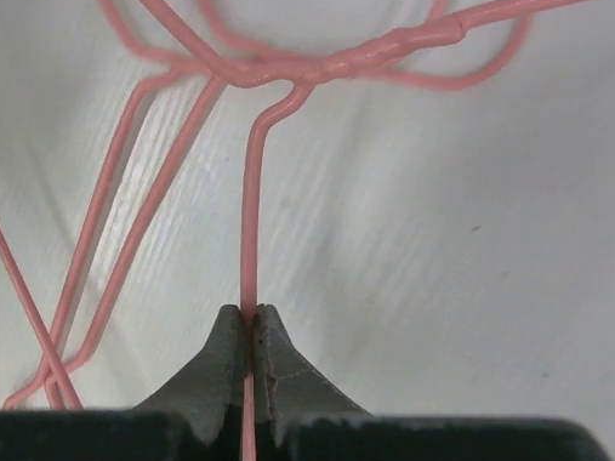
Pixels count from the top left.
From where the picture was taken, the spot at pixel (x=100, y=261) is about 7.9 inches away.
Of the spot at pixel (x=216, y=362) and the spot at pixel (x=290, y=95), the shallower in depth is the spot at pixel (x=216, y=362).
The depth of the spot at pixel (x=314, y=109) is 7.5 inches.
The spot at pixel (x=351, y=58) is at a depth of 7.4 inches.
